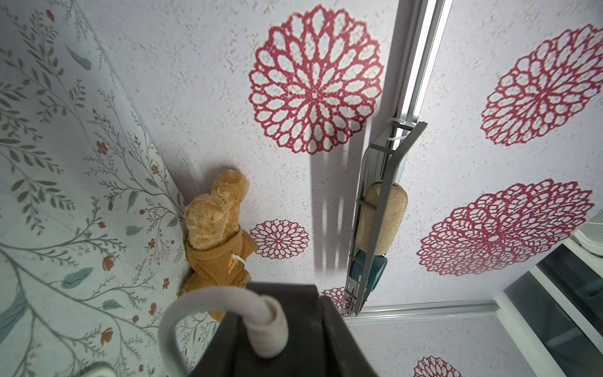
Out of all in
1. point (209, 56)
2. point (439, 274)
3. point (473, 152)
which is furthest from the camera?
point (439, 274)

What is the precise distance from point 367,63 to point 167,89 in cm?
30.6

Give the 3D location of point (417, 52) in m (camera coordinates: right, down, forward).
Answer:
(0.170, -0.164, 0.273)

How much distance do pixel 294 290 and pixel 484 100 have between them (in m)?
0.441

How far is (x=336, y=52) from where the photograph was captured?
303 mm

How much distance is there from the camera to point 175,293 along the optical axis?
0.348 metres

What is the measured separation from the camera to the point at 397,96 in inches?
12.72

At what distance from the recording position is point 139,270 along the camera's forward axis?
0.282 metres

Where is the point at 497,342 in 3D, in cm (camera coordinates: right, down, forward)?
(76.2, 52.5, 76.2)

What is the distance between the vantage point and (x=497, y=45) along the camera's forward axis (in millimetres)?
292

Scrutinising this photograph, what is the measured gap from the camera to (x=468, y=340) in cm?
77.0

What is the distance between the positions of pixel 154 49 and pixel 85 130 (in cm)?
14.6

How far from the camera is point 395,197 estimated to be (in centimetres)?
30.8

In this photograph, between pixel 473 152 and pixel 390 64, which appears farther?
pixel 473 152

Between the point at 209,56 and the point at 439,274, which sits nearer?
the point at 209,56

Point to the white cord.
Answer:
[209,294]

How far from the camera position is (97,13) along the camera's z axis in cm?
25.6

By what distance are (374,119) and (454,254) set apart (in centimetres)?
52.0
